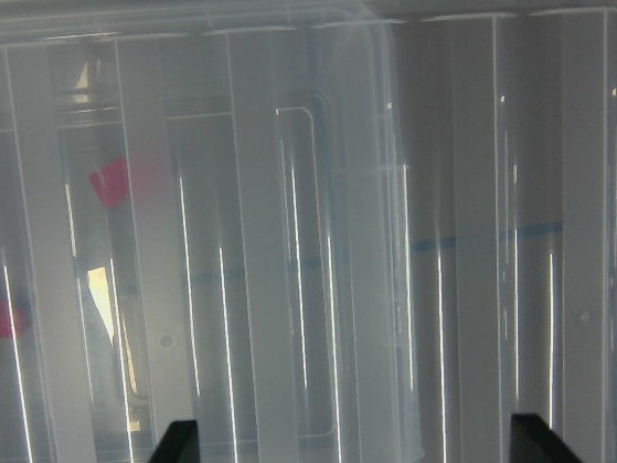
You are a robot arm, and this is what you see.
(1) Distance from the point at x=513, y=450 to the point at x=510, y=146? [m] Reply in plain English.
Solution: It's about 0.376 m.
(2) Distance from the point at x=512, y=153 to the point at x=598, y=337? [m] Reply in plain English.
Solution: It's about 0.195 m.
(3) Distance from the point at x=480, y=305 to the point at x=554, y=256? [m] Reply in plain English.
Solution: It's about 0.082 m.
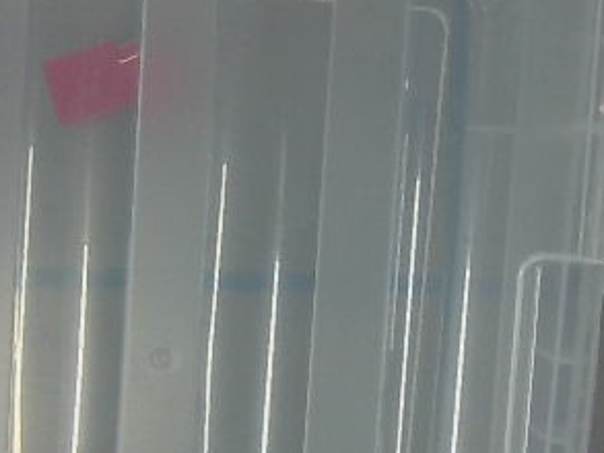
(4) Distance from the point at x=271, y=124 to the point at x=452, y=33? [m] Reply in plain English.
Solution: It's about 0.083 m.
(5) Distance from the point at x=108, y=75 to the point at x=60, y=132? [m] Reply in plain English.
Solution: It's about 0.030 m.
(6) Distance from the point at x=279, y=266 to the point at x=287, y=206? [m] Reply in plain English.
Solution: It's about 0.025 m.
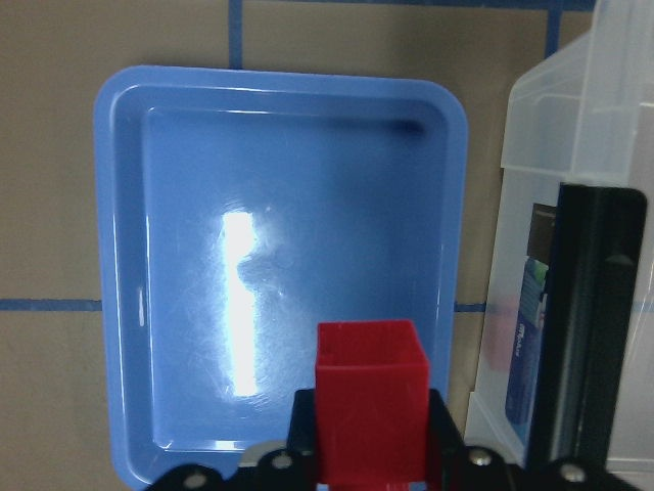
(7) Distance from the point at x=613, y=99 to the point at x=290, y=179? [m] Reply in plain English.
Solution: It's about 0.224 m.
(8) Distance from the point at x=294, y=280 to the point at x=502, y=226? [m] Reply in plain English.
Solution: It's about 0.170 m.
(9) Distance from the point at x=14, y=87 to the point at x=596, y=201? [m] Reply in plain English.
Solution: It's about 0.389 m.
